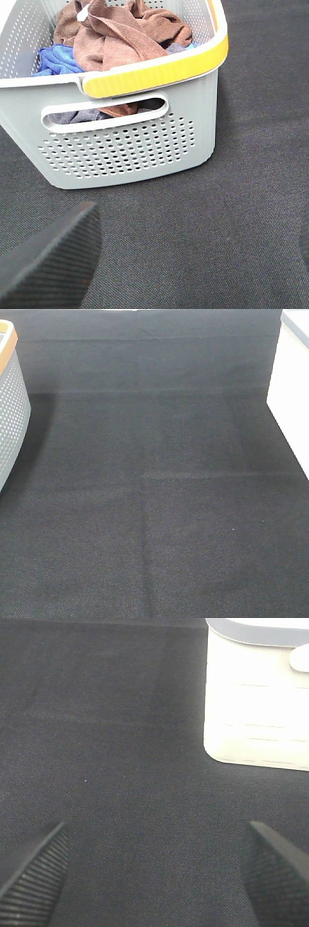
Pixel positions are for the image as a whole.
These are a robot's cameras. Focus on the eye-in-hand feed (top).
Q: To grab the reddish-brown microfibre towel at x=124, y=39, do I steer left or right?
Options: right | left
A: left
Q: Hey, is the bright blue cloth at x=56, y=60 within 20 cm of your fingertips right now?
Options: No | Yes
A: No
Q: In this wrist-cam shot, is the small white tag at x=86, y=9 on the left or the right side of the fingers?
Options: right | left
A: left
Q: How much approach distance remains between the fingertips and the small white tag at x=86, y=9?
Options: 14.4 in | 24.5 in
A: 14.4 in
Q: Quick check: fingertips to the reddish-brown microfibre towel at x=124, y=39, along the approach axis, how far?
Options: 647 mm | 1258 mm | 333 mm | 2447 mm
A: 333 mm
